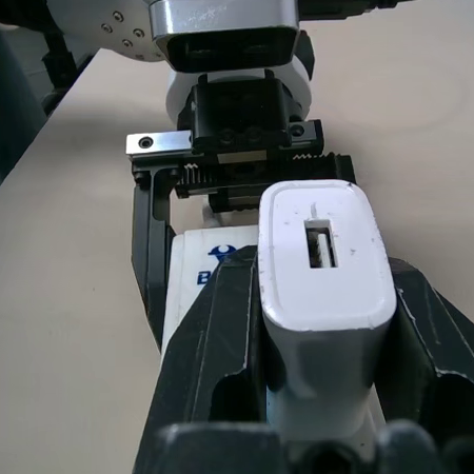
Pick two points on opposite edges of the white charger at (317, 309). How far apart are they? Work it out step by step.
Real size ≈ 2.2 cm
Edge pixels: (264, 313), (395, 304)
Size in the image = √((395 - 264)² + (313 - 304)²) = 131 px
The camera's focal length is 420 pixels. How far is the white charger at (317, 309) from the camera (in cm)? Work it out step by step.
Distance = focal length · real size / size in the image = 420 · 2.2 / 131 = 7.1 cm
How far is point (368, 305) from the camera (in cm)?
6.8
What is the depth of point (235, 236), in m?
0.135
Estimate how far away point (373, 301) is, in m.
0.069
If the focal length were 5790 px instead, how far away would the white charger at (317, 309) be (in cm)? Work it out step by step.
Distance = focal length · real size / size in the image = 5790 · 2.2 / 131 = 97.2 cm
